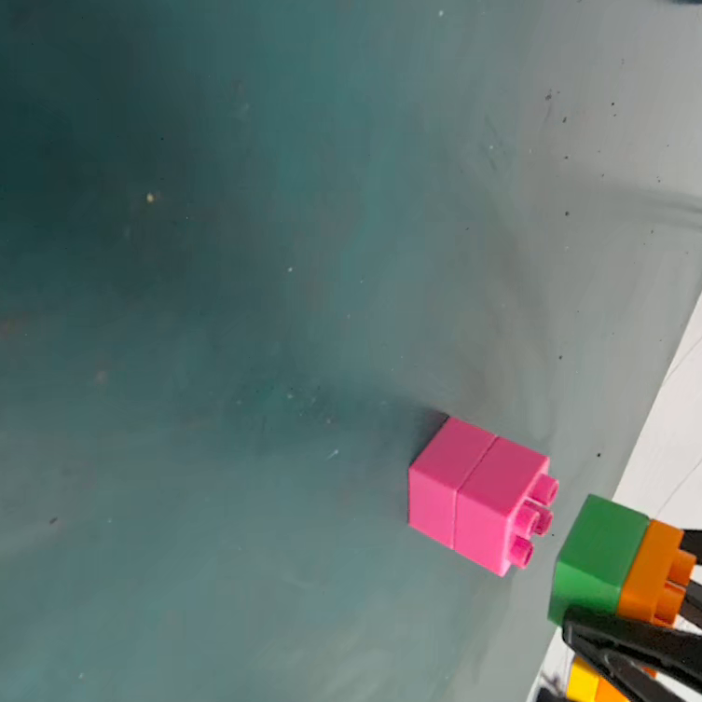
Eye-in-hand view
Suppose a straight sweep across the picture passes the pink brick seen at [459, 446] and then the green brick seen at [608, 530]. Does it end on the left or right side?
Answer:
Right.
If this photo were rotated 90 degrees clockwise, would the green brick seen at [608, 530] be above or below the pink brick seen at [459, 446]?
Answer:
Below.
